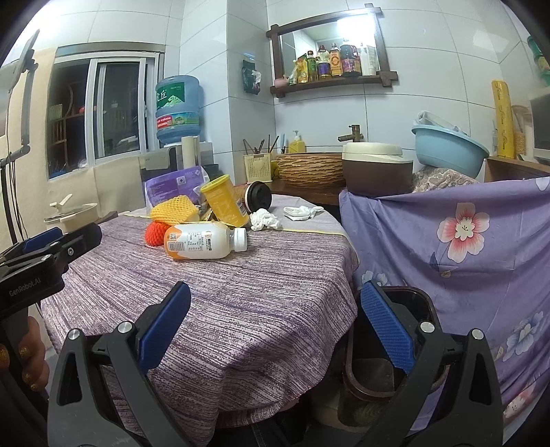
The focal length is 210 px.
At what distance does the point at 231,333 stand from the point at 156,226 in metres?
0.308

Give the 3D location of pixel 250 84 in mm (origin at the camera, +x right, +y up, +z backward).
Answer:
(-139, 759, -981)

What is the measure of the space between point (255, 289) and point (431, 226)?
523 mm

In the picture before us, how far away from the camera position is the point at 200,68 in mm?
970

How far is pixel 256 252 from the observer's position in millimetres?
370

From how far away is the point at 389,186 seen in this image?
60.9 centimetres

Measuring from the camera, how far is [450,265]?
1.310ft

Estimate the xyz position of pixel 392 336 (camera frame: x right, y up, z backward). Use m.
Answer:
(0.050, -0.048, -0.070)

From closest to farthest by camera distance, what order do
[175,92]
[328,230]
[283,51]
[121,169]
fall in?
[328,230] < [175,92] < [121,169] < [283,51]

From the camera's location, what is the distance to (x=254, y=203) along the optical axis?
0.535 m

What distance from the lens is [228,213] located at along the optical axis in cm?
43.4

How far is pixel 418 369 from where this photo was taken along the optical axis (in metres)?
0.043

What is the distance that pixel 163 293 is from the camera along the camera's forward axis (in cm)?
25.7

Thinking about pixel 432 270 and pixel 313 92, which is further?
pixel 313 92

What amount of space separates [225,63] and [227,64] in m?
0.016

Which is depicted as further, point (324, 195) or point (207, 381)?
point (324, 195)

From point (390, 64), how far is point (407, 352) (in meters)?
1.264
